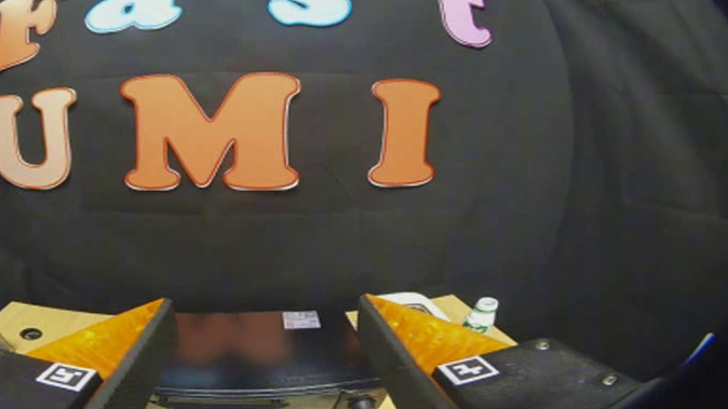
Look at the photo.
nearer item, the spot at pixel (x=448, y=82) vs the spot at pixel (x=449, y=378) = spot at pixel (x=449, y=378)
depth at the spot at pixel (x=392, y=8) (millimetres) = 697
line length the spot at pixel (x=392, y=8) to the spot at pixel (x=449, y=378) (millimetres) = 833
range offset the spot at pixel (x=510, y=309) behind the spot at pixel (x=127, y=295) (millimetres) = 348
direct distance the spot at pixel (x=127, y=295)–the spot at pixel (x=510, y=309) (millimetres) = 1091
